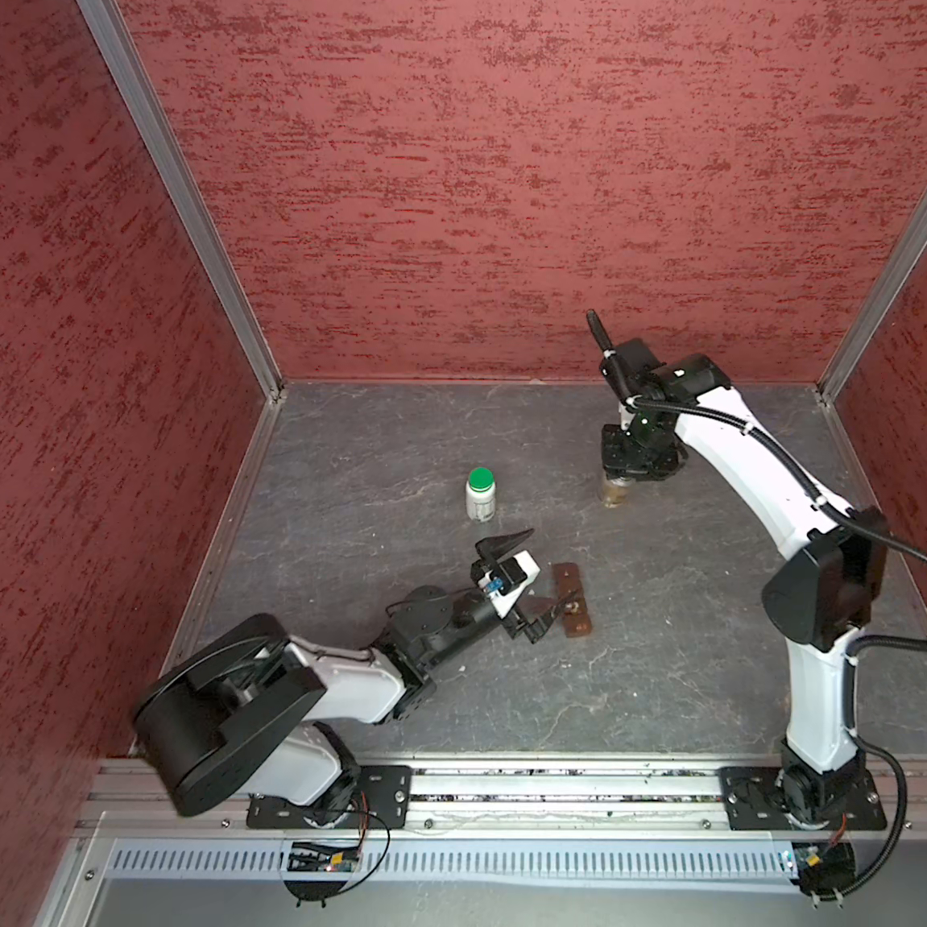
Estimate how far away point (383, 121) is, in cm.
84.9
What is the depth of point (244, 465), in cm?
116.7
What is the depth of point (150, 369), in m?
0.876
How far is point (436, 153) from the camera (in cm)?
88.6
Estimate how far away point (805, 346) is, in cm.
119.5
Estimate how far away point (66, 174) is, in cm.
71.5
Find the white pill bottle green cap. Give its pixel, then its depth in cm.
(481, 486), 95.7 cm
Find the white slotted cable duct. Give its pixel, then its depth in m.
(209, 861), 0.723 m
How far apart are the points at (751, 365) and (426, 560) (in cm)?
77.9
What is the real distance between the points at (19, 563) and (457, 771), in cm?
58.5
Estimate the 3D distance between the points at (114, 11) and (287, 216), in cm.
31.7
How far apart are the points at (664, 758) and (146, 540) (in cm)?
81.9
